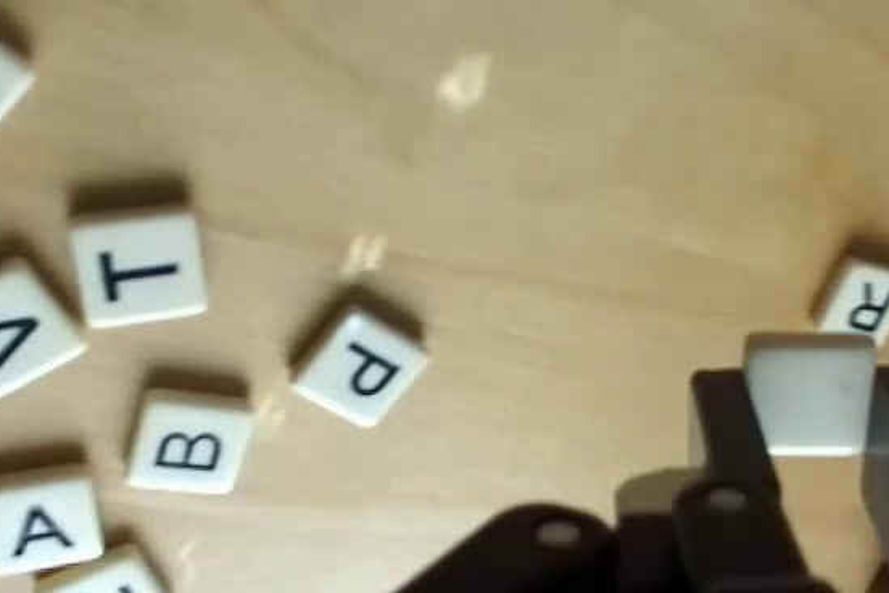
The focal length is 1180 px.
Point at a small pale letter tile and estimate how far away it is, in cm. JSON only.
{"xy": [812, 390], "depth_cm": 16.7}
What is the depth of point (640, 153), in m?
0.215
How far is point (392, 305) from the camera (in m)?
0.211
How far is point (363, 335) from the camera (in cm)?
20.7
